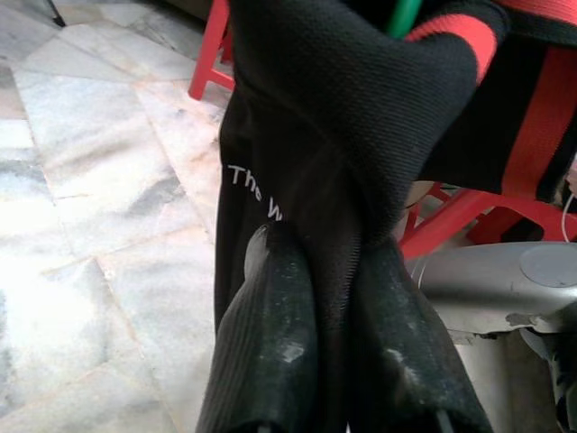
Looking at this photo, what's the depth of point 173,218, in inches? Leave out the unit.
38.1
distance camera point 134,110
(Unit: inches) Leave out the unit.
45.5
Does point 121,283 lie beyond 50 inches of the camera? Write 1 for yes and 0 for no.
0
